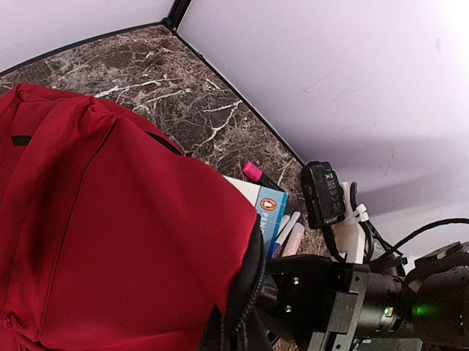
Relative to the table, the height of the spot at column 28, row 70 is 0.000 m.
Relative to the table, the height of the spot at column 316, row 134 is 0.040 m.
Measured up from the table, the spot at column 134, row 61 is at 0.000 m.
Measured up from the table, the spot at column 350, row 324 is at 0.242 m.
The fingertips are 0.247 m off the table.
